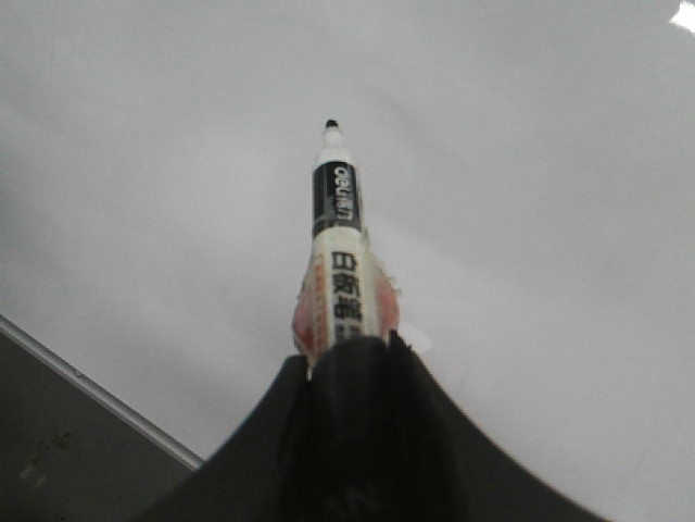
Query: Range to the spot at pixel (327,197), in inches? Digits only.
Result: 6.2
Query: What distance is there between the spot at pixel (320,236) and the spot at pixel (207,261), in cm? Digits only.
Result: 21.4
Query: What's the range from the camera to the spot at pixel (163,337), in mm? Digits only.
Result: 384
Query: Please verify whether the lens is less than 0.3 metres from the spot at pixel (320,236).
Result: Yes
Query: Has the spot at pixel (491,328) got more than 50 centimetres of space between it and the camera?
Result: No
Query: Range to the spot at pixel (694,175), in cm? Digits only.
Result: 20.6
